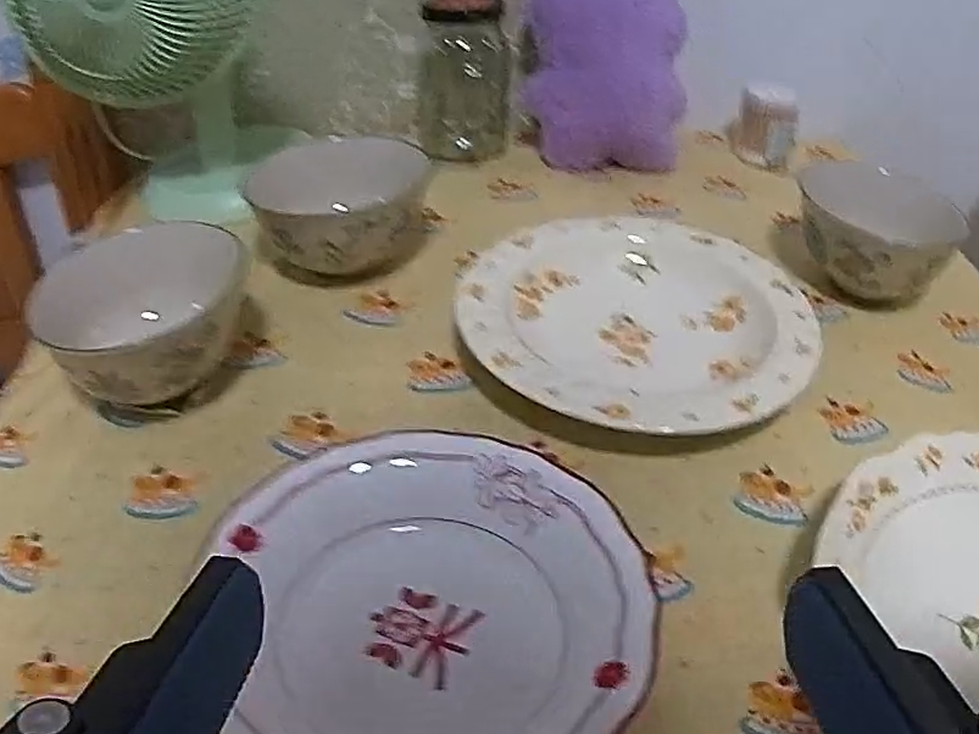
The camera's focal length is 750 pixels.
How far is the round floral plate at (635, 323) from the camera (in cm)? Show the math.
Physical span ≈ 20.6 cm
Opposite edges: (456, 282), (820, 366)
Apparent span = √((820 - 456)² + (366 - 282)²) = 374 px
Distance = focal length × physical span / apparent span = 750 × 20.6 / 374 = 41.3 cm
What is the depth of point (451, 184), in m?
0.599
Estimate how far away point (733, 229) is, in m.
0.556
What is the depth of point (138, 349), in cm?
31.4
